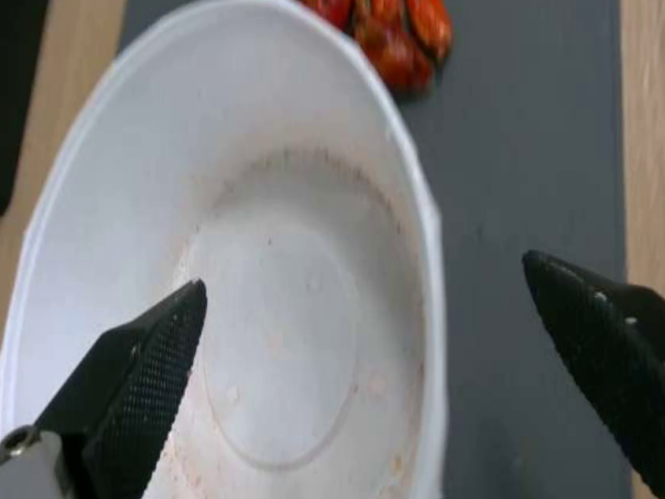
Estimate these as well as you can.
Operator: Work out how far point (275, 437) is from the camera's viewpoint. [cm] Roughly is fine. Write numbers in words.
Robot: twenty-three centimetres
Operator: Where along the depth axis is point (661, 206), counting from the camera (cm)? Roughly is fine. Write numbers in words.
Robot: eighteen centimetres
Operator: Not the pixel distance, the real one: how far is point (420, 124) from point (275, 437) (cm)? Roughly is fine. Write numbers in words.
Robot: sixteen centimetres
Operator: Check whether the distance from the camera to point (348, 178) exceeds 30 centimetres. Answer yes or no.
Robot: no
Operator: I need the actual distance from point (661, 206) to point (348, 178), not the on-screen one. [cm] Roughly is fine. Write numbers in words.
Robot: sixteen centimetres
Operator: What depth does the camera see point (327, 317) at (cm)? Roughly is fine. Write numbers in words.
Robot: twenty-three centimetres
